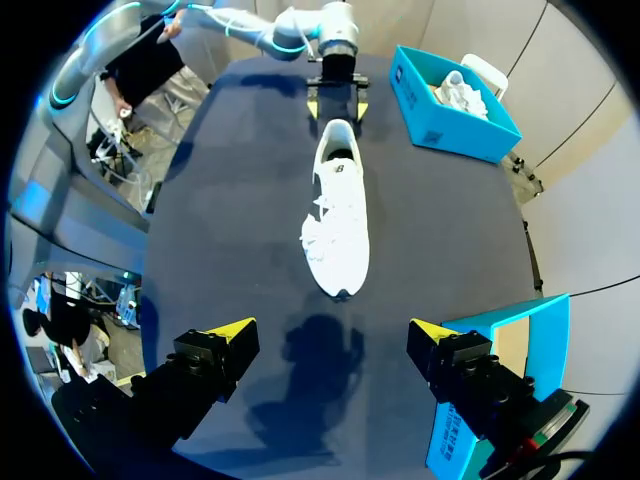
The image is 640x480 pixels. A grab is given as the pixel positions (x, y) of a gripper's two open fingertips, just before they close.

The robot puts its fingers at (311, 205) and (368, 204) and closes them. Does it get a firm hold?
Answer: Yes

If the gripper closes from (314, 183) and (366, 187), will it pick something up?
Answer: Yes

